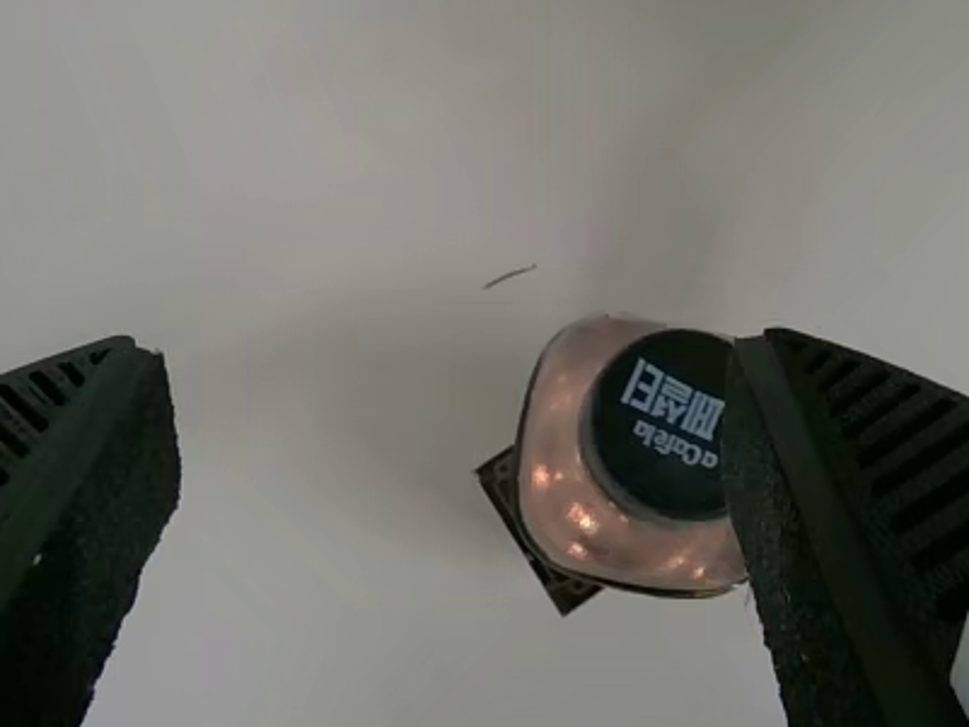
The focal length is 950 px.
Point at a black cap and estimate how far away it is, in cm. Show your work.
Location: (653, 404)
Edges: (652, 509), (658, 331)
Apparent size = √((658 − 652)² + (509 − 331)²) = 178 px
Real size ≈ 3.6 cm
Distance from the camera = focal length × real size ÷ apparent size = 950 × 3.6 ÷ 178 = 19.2 cm
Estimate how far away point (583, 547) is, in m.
0.215
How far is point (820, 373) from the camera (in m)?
0.109
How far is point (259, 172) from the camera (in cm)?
38.2
